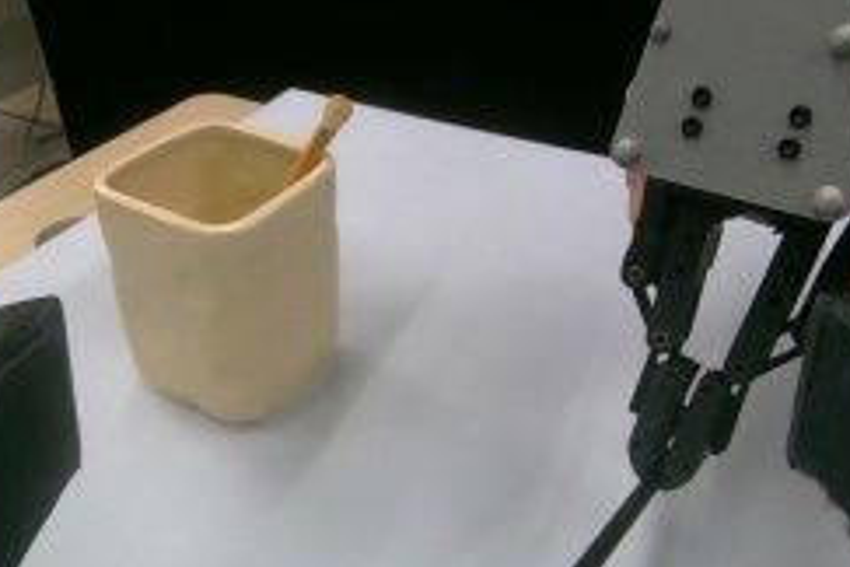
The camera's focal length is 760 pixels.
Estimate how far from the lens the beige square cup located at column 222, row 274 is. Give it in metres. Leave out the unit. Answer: 0.296
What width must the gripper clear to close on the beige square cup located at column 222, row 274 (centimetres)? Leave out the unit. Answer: 9.8
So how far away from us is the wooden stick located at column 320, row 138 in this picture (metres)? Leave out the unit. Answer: 0.323
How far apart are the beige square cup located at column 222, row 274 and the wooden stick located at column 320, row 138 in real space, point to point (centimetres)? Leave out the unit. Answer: 7.4
